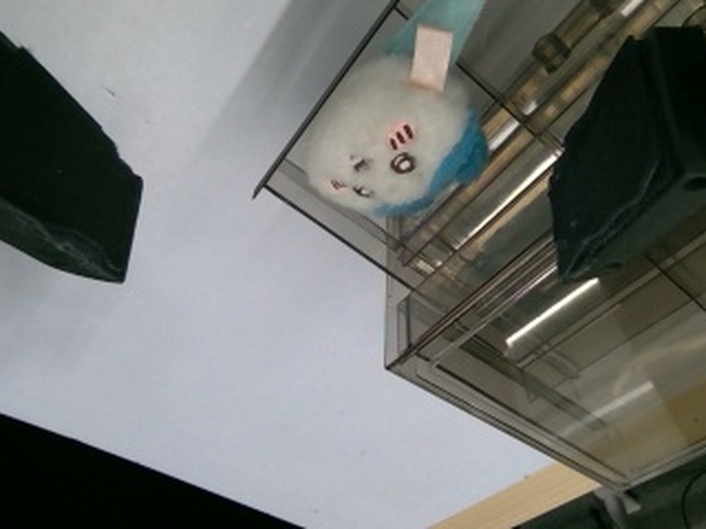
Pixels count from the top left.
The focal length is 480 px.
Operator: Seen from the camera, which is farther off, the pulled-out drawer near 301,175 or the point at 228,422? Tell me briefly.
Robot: The point at 228,422, it's more distant.
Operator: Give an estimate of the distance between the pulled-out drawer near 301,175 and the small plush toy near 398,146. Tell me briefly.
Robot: About 4.6 cm apart.
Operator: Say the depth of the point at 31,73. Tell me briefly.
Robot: I'd say 7.2 cm.
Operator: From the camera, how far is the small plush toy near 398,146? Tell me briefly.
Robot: It's about 14.6 cm away.
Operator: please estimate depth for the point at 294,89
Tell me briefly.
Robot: Depth: 21.1 cm.
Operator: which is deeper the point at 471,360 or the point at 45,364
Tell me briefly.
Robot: The more distant is the point at 45,364.
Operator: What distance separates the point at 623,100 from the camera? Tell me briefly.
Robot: 6.9 cm, roughly.
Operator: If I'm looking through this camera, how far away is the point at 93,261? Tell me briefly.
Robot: 8.5 cm.
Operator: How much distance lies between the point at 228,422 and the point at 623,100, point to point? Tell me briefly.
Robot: 34.9 cm or so.
